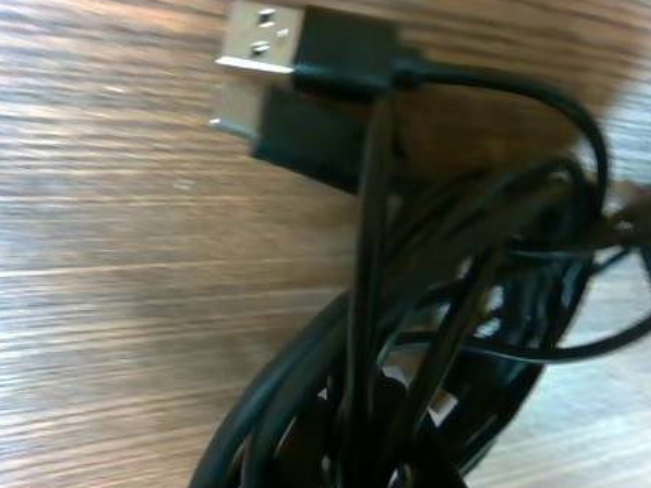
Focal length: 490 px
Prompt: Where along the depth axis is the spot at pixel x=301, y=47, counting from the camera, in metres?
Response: 0.086 metres from the camera.

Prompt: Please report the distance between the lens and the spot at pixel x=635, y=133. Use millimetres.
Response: It's roughly 130 millimetres from the lens.

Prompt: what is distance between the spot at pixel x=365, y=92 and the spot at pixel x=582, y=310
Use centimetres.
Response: About 11.5 centimetres, straight-line.

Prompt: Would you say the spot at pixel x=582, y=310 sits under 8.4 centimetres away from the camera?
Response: Nope

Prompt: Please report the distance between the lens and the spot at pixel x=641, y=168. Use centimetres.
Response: It's 13.6 centimetres away.

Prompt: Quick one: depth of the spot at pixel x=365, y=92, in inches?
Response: 3.4 inches, roughly.

